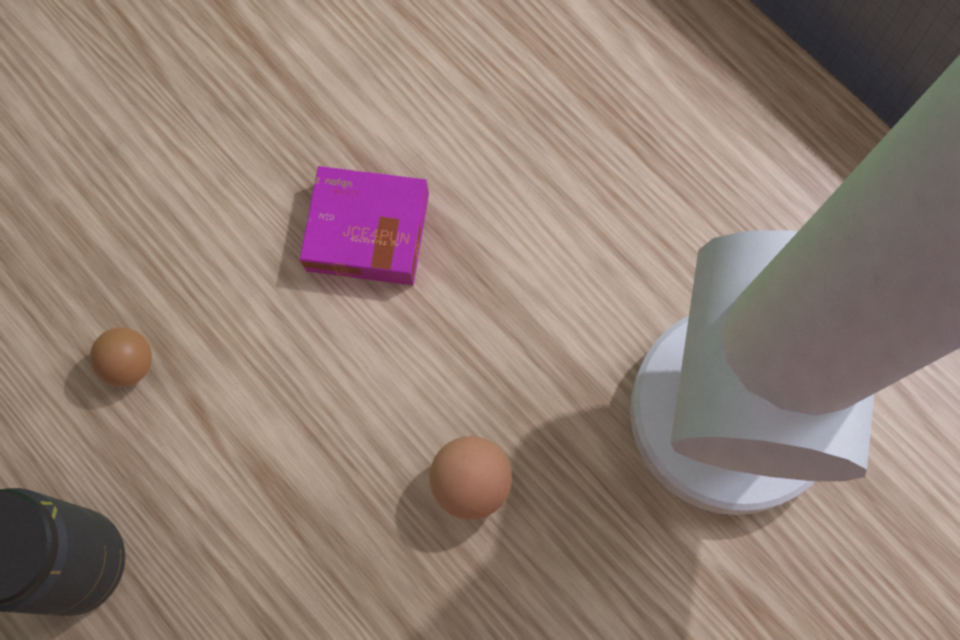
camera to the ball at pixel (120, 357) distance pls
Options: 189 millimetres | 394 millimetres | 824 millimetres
824 millimetres
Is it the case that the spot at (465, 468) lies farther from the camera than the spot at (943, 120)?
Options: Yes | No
Yes
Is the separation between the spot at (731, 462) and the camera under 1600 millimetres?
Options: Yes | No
Yes
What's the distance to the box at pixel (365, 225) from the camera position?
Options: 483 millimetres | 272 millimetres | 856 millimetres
856 millimetres
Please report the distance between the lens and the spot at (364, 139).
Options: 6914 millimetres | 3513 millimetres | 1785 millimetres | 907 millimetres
907 millimetres
